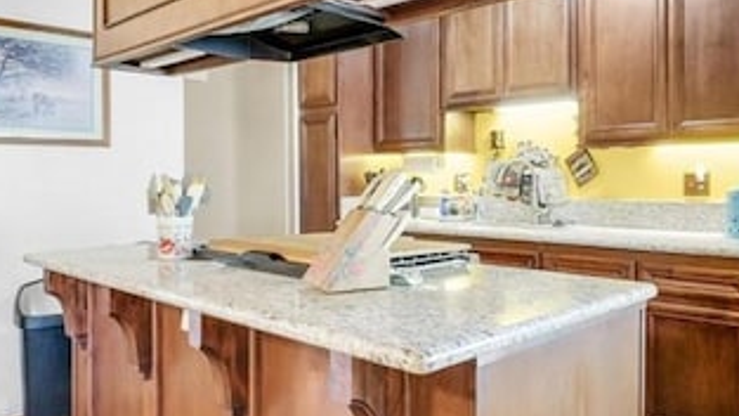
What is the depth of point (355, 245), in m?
1.492
